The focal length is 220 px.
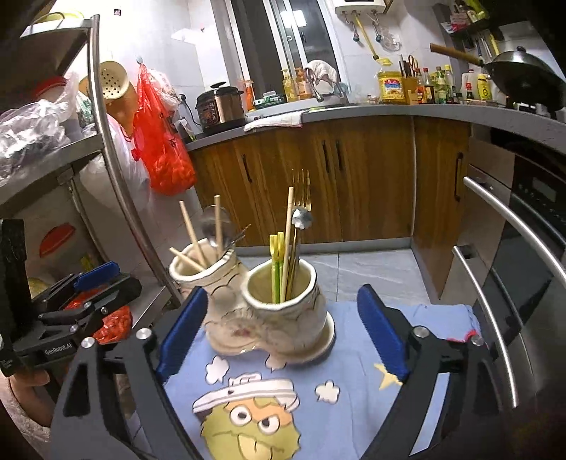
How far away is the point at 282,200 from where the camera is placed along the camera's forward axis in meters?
1.12

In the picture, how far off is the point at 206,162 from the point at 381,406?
3.960 ft

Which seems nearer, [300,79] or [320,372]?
[320,372]

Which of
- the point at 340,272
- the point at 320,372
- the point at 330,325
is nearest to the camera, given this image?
the point at 320,372

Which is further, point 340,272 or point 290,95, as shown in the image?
point 290,95

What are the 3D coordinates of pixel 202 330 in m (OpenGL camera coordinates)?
(-0.128, -0.160, -0.313)

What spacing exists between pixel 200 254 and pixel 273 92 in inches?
60.76

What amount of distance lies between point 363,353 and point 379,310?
19.6 centimetres

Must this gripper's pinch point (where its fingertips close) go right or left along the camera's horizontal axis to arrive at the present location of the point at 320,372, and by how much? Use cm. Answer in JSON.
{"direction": "right", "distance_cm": 4.8}

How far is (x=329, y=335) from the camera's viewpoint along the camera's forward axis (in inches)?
9.88

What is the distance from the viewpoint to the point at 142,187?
68.4cm

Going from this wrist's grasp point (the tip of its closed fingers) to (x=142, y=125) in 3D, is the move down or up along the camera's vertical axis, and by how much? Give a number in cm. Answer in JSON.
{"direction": "up", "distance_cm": 44.5}

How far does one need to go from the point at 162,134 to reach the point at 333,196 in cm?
85.2

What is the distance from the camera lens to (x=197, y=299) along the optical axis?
102 millimetres

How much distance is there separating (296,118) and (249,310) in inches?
34.21

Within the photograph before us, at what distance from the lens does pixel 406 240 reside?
1074 mm

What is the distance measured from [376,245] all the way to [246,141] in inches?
34.92

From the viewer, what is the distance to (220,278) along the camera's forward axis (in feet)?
0.71

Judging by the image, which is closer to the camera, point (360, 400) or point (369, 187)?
point (360, 400)

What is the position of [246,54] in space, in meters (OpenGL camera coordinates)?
(-0.268, 1.405, -1.283)

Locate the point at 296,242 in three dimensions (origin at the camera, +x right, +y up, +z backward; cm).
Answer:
(1.8, -1.2, -24.5)

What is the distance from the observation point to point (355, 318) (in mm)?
282

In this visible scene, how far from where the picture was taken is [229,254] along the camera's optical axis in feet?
0.73

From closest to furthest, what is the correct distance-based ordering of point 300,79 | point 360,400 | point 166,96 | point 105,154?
point 360,400 → point 105,154 → point 166,96 → point 300,79

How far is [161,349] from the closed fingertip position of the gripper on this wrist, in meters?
0.08

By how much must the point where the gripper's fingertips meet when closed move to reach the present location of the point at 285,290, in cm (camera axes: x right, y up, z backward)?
(0.4, -3.0, -11.3)

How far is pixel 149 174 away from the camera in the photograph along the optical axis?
72.7 centimetres
